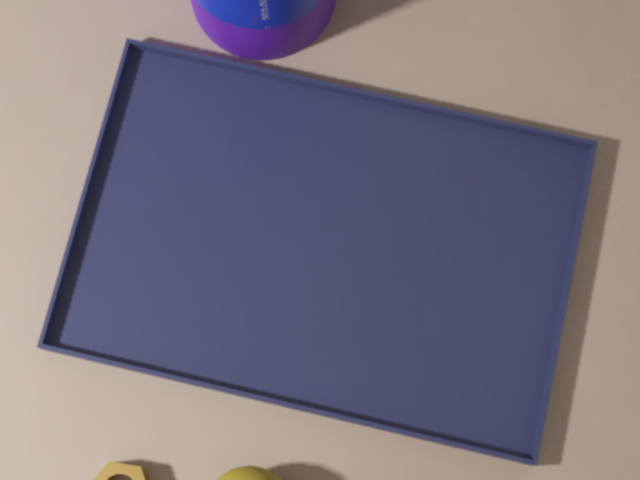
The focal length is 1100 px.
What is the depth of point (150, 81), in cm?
55.4
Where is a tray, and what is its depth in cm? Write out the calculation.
Location: (325, 250)
Edge pixels: (83, 189), (566, 304)
Span in the image = √((566 - 83)² + (304 - 189)²) = 497 px
Physical span ≈ 24.0 cm
Distance = focal length × physical span / span in the image = 1100 × 24.0 / 497 = 53.1 cm
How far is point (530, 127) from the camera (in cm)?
53.9
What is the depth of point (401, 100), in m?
0.543
